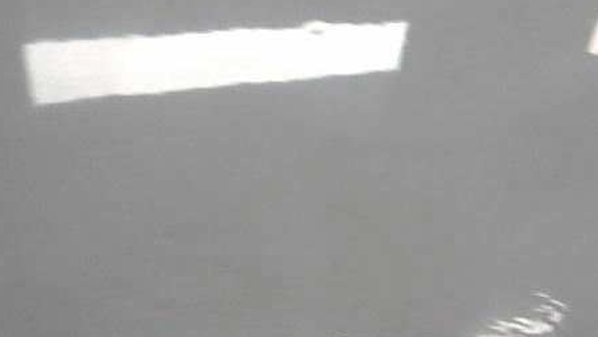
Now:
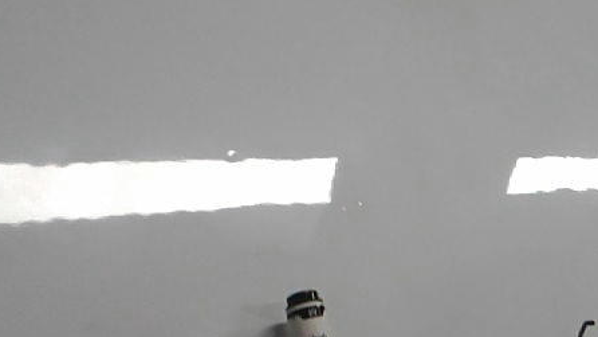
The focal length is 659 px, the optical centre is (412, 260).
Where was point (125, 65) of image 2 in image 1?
out of view
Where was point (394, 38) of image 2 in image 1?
out of view
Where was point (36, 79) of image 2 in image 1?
out of view
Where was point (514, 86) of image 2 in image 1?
out of view
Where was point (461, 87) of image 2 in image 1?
out of view
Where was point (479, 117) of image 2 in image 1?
out of view
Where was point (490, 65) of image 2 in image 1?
out of view
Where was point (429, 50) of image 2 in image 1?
out of view
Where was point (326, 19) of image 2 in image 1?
out of view
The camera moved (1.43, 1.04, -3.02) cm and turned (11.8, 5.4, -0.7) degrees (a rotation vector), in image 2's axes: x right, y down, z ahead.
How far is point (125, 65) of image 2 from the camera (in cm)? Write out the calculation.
In image 1: out of view, so can't triangulate
Depth: about 28.1 cm
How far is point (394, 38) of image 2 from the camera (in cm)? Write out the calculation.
In image 1: out of view, so can't triangulate
Depth: about 37.4 cm
